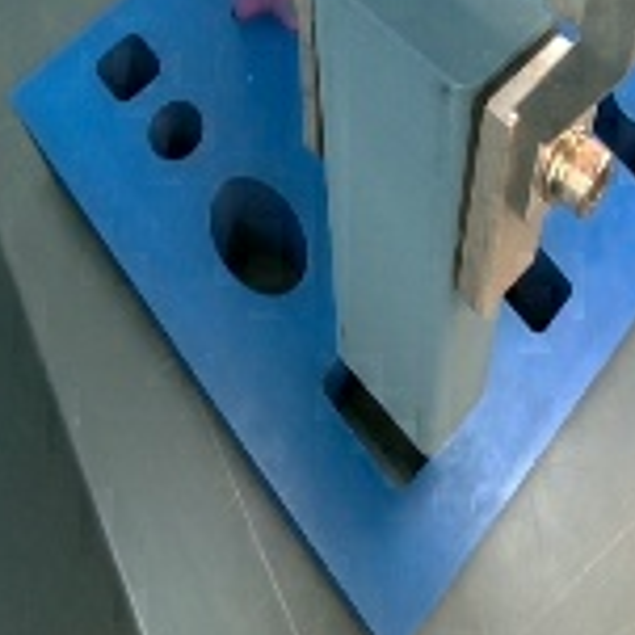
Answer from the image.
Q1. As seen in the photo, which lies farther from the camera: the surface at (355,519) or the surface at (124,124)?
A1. It would be the surface at (124,124).

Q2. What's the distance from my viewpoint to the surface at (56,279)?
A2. 12 inches or so.

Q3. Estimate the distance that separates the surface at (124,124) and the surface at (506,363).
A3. The distance is about 7 inches.

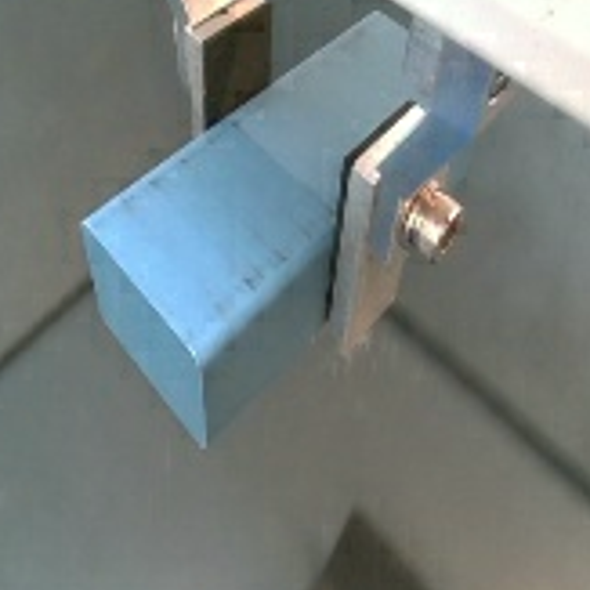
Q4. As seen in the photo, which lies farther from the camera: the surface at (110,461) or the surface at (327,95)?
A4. It would be the surface at (110,461).

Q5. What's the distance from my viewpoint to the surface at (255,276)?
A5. 5 inches or so.

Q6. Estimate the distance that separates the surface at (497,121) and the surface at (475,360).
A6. The distance is about 5 inches.

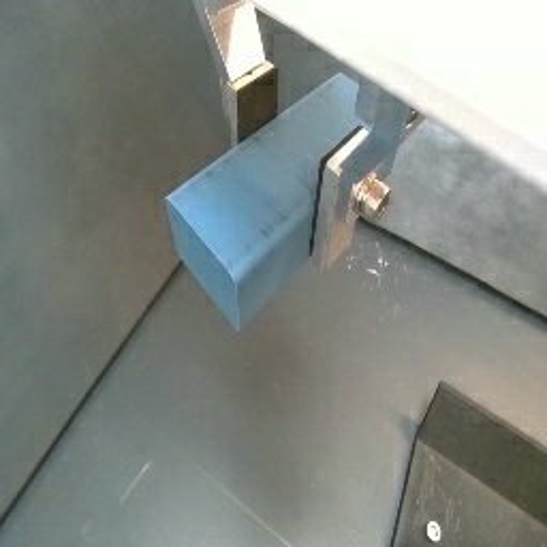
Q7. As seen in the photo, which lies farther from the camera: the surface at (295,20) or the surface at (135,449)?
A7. It would be the surface at (135,449).

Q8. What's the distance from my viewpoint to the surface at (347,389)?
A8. 11 inches or so.

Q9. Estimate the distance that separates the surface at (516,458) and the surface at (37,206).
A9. The distance is about 15 inches.

